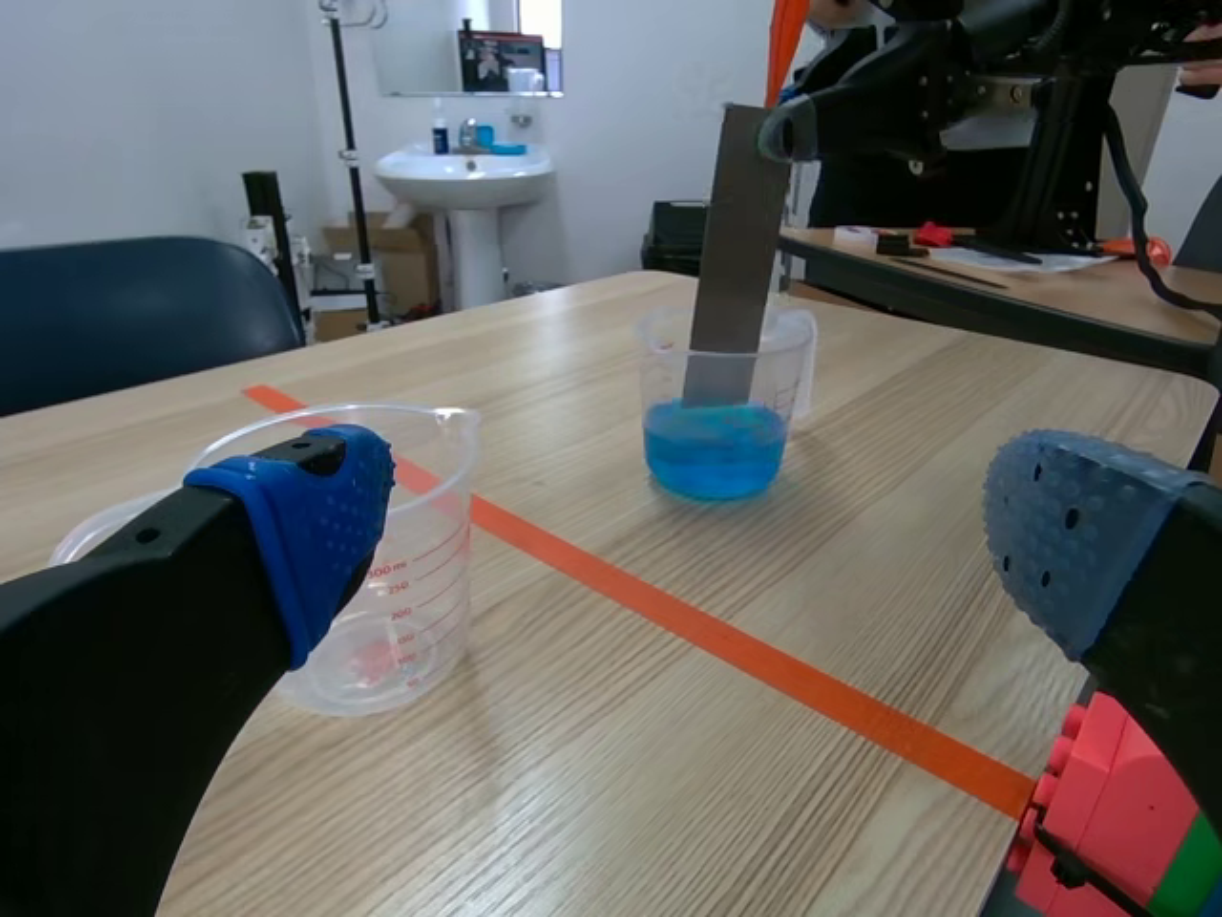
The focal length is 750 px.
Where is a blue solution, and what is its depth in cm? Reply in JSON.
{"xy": [707, 453], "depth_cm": 38.3}
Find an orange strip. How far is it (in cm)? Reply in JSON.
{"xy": [919, 744], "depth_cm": 25.1}
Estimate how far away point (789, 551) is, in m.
0.36
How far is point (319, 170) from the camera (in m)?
2.35
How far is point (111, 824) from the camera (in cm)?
6.3
